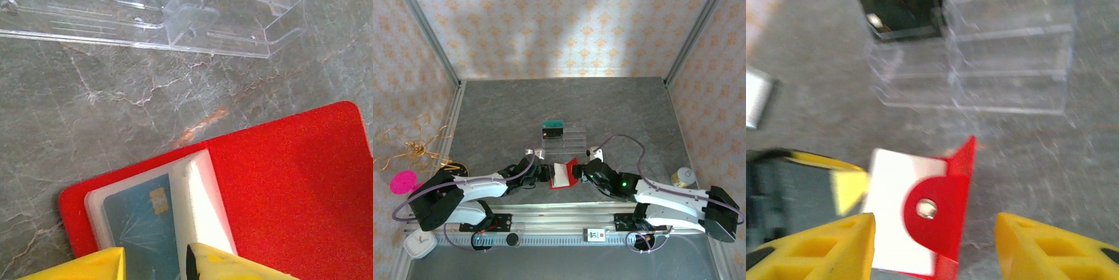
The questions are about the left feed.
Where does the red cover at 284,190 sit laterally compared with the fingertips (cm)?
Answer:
6.1 cm to the right
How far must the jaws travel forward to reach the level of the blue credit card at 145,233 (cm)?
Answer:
1.6 cm
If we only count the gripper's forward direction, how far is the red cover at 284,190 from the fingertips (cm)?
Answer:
4.5 cm
